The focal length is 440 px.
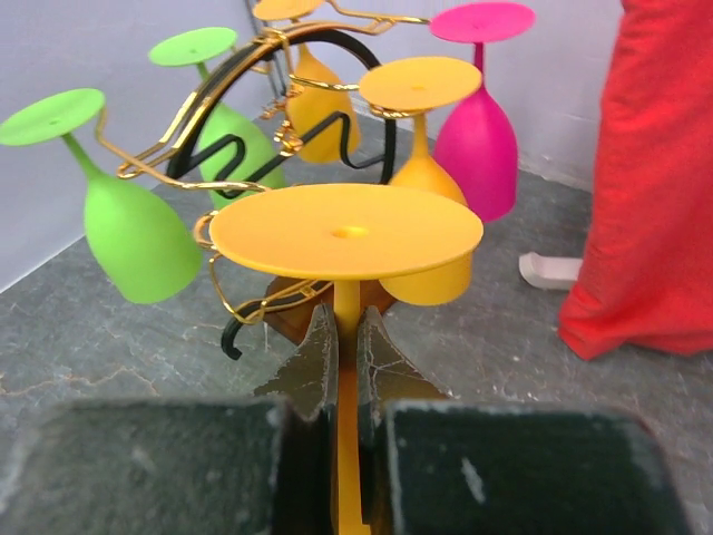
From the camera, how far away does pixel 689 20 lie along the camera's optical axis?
0.21m

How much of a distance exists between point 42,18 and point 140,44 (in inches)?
5.14

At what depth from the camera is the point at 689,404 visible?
375 mm

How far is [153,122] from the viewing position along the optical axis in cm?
75.2

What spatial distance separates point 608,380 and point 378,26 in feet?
1.25

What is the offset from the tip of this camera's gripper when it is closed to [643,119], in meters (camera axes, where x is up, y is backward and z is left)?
(0.104, -0.101, -0.169)

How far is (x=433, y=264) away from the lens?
3.89 inches

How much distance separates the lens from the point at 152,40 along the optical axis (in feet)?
2.28

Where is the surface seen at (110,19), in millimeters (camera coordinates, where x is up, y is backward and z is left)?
(372, -642, 366)

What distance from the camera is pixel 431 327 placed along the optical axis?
46.6 cm

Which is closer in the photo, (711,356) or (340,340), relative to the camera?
(340,340)

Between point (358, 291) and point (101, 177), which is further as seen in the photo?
point (101, 177)

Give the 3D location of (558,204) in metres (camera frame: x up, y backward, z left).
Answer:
(0.082, -0.548, -0.256)

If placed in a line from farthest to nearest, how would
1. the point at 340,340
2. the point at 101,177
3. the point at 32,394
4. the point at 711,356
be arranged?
the point at 32,394, the point at 711,356, the point at 101,177, the point at 340,340

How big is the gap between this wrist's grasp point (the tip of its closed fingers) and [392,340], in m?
0.32

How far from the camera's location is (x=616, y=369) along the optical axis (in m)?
0.40

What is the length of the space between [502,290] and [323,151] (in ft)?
0.80

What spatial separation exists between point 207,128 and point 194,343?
24.6 cm

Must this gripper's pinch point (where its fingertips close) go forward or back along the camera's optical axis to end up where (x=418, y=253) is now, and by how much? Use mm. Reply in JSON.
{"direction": "back", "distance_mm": 46}

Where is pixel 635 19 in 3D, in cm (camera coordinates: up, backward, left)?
(12.9, -22.4, -14.5)

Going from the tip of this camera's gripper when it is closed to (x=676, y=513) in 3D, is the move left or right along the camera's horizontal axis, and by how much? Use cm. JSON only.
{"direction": "right", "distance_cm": 2.4}

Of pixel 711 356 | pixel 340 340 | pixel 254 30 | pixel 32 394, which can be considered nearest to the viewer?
pixel 340 340

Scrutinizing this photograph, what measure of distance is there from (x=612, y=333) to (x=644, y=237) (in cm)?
11.1

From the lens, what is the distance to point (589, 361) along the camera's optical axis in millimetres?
413

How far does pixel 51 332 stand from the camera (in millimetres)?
552

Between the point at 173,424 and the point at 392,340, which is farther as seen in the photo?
the point at 392,340
